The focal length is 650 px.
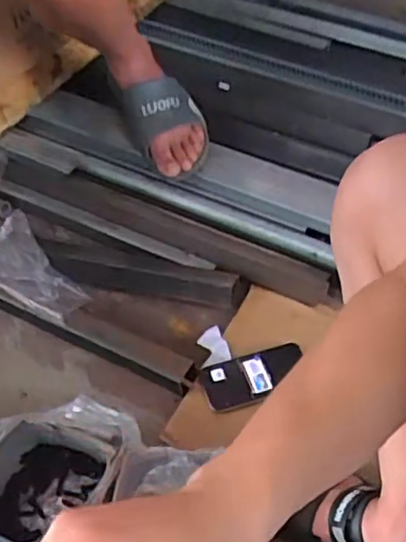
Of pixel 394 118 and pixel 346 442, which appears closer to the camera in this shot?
pixel 346 442

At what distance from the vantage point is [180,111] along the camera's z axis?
1017 mm

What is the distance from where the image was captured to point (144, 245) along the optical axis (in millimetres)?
1027

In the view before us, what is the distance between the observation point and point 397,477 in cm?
61.0

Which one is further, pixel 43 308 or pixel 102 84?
pixel 102 84

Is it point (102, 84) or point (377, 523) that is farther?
point (102, 84)

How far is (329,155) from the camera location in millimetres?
1081

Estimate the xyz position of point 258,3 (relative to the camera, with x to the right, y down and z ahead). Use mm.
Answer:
(112, -508, 1357)

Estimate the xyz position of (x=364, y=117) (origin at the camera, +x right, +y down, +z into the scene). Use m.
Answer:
(0.269, -0.249, 1.115)

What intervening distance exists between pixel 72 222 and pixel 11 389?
304mm

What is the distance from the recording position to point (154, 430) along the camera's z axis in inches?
32.40

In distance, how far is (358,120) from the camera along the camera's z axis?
1.112m

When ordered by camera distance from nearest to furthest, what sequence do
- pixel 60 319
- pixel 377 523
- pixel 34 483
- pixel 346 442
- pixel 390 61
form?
pixel 346 442
pixel 377 523
pixel 34 483
pixel 60 319
pixel 390 61

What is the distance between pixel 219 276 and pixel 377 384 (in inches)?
23.08

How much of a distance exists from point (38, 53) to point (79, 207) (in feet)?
0.769

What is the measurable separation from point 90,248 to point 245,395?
349 millimetres

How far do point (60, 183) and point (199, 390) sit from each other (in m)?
0.443

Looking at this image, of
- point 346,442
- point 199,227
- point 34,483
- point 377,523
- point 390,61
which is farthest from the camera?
point 390,61

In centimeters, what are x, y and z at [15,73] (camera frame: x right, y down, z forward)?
(-28.3, -29.5, 108.8)

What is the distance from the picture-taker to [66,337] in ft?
3.047

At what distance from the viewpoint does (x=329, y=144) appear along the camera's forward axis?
3.609ft

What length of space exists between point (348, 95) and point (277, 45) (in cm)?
19.2

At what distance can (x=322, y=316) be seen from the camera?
36.18 inches
